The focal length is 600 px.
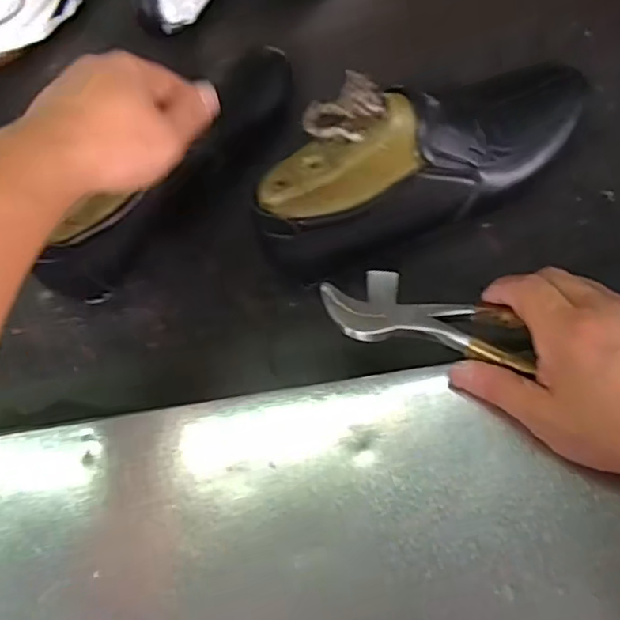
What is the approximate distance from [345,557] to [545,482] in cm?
11.9

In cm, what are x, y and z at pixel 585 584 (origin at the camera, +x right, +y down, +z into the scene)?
(14.5, 14.4, 30.9)

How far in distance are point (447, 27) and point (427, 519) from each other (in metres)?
0.46

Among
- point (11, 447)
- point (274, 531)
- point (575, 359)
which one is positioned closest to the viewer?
point (575, 359)

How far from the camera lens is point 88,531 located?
1.165 feet

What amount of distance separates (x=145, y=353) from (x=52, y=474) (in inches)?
4.42

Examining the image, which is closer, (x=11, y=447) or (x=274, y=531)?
(x=274, y=531)

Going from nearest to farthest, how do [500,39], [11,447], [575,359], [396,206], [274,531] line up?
[575,359]
[274,531]
[11,447]
[396,206]
[500,39]

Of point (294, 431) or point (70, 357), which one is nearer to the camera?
point (294, 431)

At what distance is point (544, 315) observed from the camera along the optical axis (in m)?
0.32

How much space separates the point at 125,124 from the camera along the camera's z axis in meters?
0.33

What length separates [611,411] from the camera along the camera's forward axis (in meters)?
0.29

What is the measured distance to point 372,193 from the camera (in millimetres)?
416

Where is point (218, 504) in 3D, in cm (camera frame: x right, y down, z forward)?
(-5.3, 11.3, 34.8)

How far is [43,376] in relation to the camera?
45.1 centimetres

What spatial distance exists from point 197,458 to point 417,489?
132 millimetres

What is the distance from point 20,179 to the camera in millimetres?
291

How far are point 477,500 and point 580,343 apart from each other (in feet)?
0.34

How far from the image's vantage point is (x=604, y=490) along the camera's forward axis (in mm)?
324

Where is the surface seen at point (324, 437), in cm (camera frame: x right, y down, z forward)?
(0.9, 7.6, 35.7)

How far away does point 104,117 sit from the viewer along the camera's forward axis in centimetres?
32.5

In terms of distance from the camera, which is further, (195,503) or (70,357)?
(70,357)

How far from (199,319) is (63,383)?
0.362ft
